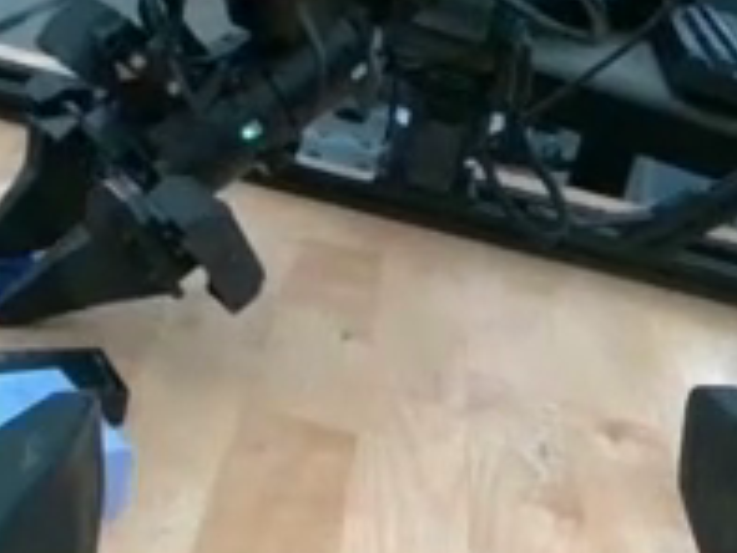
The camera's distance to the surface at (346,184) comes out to 76.0 cm.
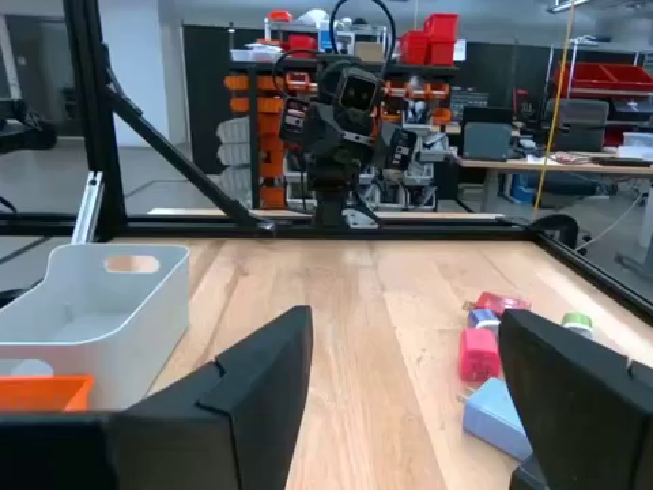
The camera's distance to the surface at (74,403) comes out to 28.2 cm.
